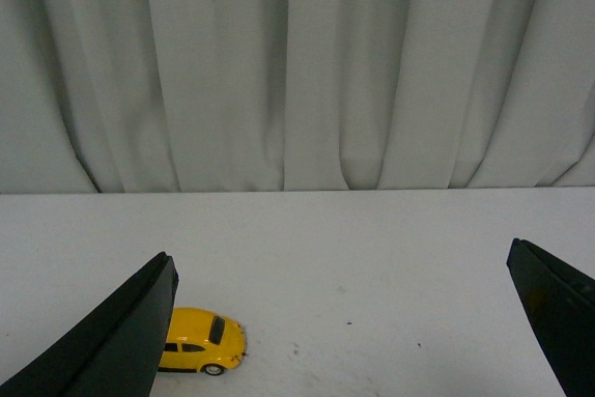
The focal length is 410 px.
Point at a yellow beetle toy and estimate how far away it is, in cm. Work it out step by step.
Pixel: (202, 342)
Edge pixels: (201, 372), (207, 310)
Size in pixels = sqrt((207 - 201)**2 + (372 - 310)**2) = 62 px
Actual size ~ 5.1 cm
Distance = focal length * actual size / size in pixels = 410 * 5.1 / 62 = 33.7 cm
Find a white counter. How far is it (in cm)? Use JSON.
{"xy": [425, 252], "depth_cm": 48.4}
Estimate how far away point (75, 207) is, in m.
0.56
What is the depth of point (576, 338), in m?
0.08
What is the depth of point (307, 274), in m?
0.46
